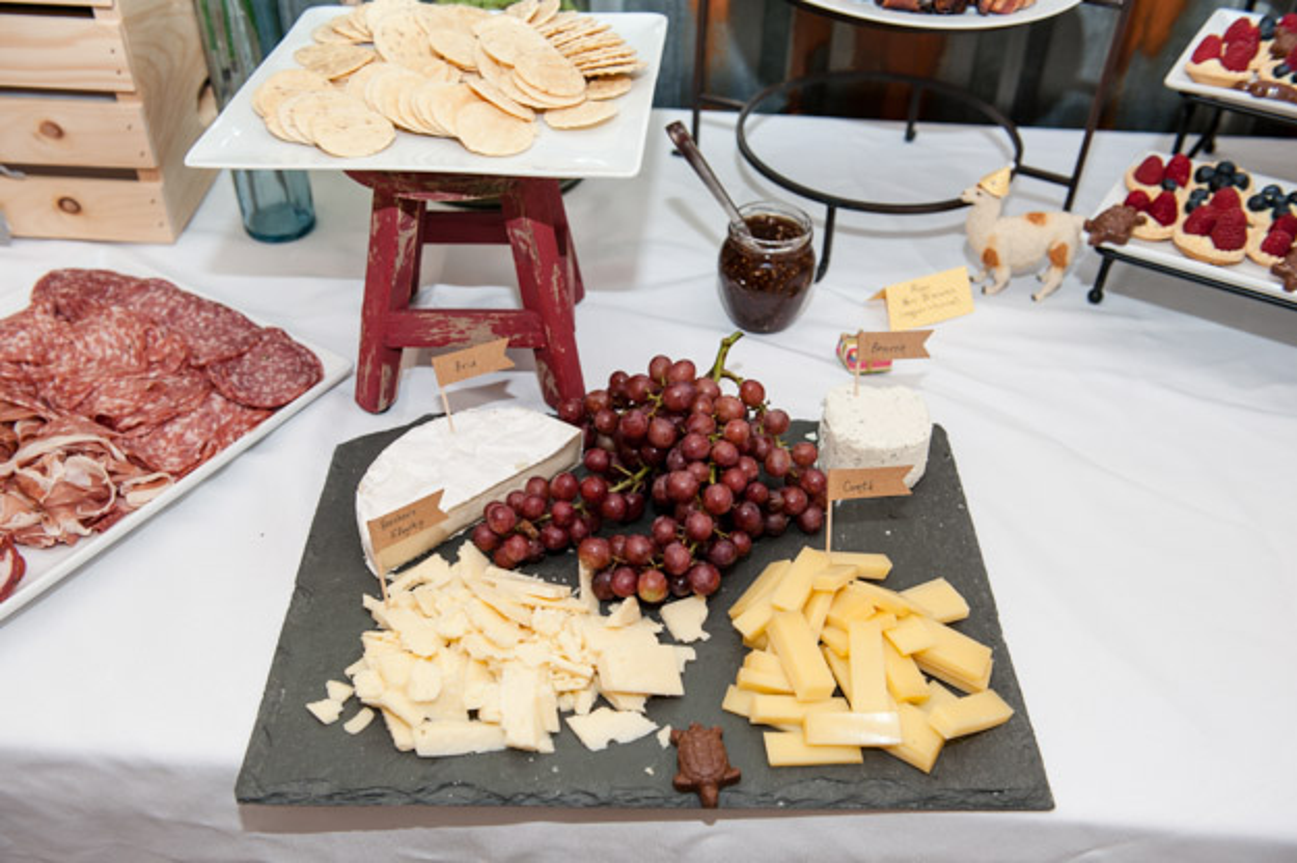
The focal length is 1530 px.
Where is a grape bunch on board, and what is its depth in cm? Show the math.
Pixel: (671, 474)
Opposite edges: (476, 544), (812, 444)
Size in the image = sqrt((812 - 476)**2 + (544 - 444)**2) = 351 px
Real size ~ 19.5 cm
Depth = focal length * real size / size in the image = 1530 * 19.5 / 351 = 85.0 cm
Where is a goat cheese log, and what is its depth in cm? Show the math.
Pixel: (874, 430)
Opposite edges: (820, 424), (930, 436)
Size in the image = sqrt((930 - 820)**2 + (436 - 424)**2) = 111 px
Real size ~ 6.3 cm
Depth = focal length * real size / size in the image = 1530 * 6.3 / 111 = 86.8 cm
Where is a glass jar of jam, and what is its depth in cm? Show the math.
Pixel: (766, 266)
Opposite edges: (754, 330), (781, 204)
Size in the image = sqrt((781 - 754)**2 + (330 - 204)**2) = 129 px
Real size ~ 8.4 cm
Depth = focal length * real size / size in the image = 1530 * 8.4 / 129 = 99.6 cm
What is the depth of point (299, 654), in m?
0.816
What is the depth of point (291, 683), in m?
0.803
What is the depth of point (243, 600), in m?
0.859
